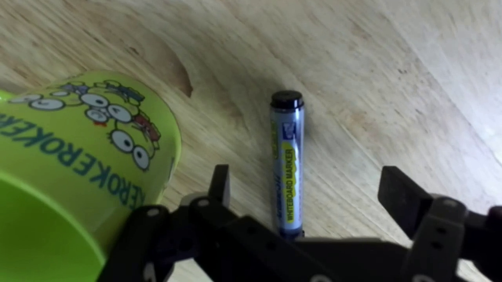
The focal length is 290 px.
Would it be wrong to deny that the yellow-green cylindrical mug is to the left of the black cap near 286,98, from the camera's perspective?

Yes.

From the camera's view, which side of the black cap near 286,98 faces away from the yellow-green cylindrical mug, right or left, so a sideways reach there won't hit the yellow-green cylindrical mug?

Right.

